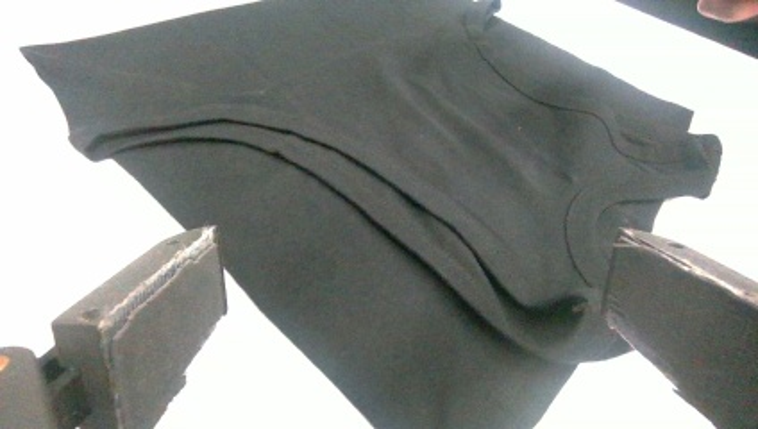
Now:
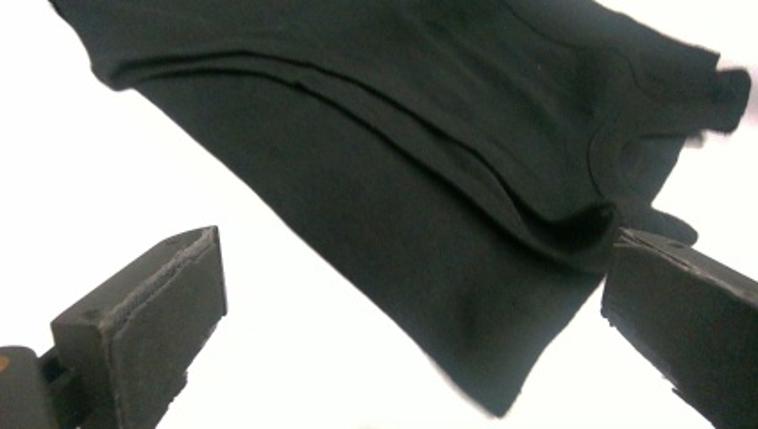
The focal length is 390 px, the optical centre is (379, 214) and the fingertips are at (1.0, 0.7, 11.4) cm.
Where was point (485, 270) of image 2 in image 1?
[459, 360]
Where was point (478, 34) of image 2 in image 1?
[459, 95]
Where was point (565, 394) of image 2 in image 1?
out of view
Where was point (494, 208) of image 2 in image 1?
[470, 290]
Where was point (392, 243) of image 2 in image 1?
[366, 330]
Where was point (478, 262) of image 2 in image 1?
[452, 350]
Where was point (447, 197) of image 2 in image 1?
[423, 276]
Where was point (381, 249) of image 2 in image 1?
[355, 337]
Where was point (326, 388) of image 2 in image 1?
out of view
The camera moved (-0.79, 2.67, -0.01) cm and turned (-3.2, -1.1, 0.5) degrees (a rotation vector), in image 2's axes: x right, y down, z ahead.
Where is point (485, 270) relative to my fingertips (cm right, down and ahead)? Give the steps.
In image 1: (459, 360)
Lens distortion: small
With the camera's turn undone = (459, 360) rotated by (3.2, 1.1, -0.5) degrees = (466, 335)
Parallax in y = 335 − 270 = 65 px
Pixels from centre = 335 − 214 = 121 px
Depth = (focal length × move down − pixels from centre × move ahead) ÷ parallax = (390 × 2.67 − 121 × (-0.01)) ÷ 65 = (1041.3 − (-1.21)) ÷ 65 = 1042.51 ÷ 65 = 16.0 cm
Right of the camera = (x − centre x) × depth ÷ focal length = (485 − 379) × 16.0 ÷ 390 = 4.3 cm
Down from the camera = (y − centre y) × depth ÷ focal length = (270 − 214) × 16.0 ÷ 390 = 2.3 cm
Offset = (right, down, depth) − fingertips = (4.3, 2.3, 16.0) − (1.0, 0.7, 11.4) = (3.3, 1.6, 4.6) cm
Between the fingers? no
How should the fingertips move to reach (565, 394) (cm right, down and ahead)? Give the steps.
In image 1: out of view, so can't triangulate
Estimated depth ≈ 13.8 cm
Right of the camera = (x − centre x) × depth ÷ focal length = (565 − 379) × 13.8 ÷ 390 = 6.6 cm
Down from the camera = (y − centre y) × depth ÷ focal length = (394 − 214) × 13.8 ÷ 390 = 6.4 cm
Offset = (right, down, depth) − fingertips = (6.6, 6.4, 13.8) − (1.0, 0.7, 11.4) = (5.6, 5.7, 2.4) cm
Between the fingers? no
